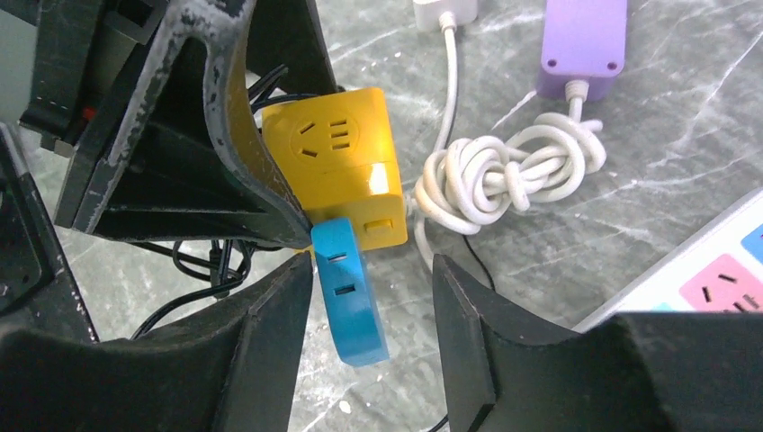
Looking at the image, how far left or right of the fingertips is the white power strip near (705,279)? Roughly 17.2 cm to the right for the white power strip near (705,279).
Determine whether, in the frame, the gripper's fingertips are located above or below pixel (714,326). In the frame, the gripper's fingertips are above pixel (714,326).
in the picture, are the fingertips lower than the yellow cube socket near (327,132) Yes.
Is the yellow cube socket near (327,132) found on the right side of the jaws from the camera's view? No.
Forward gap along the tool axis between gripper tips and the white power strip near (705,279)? 2.3 cm forward.
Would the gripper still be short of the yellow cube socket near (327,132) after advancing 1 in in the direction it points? Yes.
